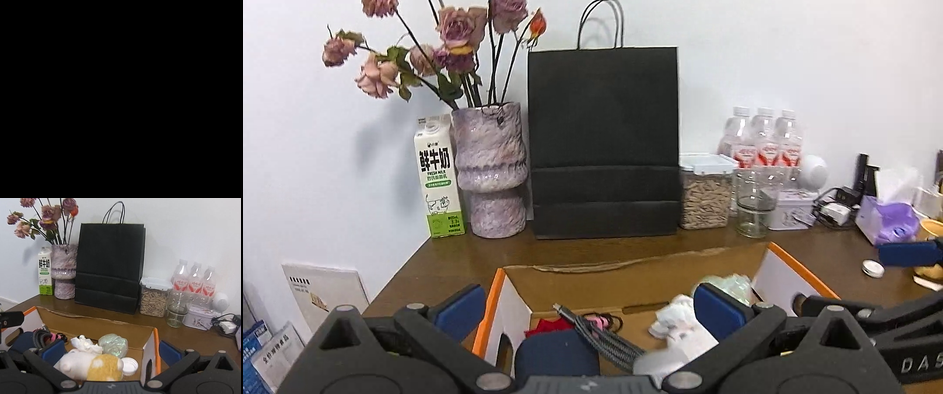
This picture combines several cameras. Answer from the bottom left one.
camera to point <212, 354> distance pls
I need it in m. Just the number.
0.343

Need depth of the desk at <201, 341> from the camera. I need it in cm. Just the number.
40.7

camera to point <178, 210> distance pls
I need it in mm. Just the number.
500

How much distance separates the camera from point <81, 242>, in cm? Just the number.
53.7

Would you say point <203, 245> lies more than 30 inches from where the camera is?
no

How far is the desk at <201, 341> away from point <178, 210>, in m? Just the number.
0.504

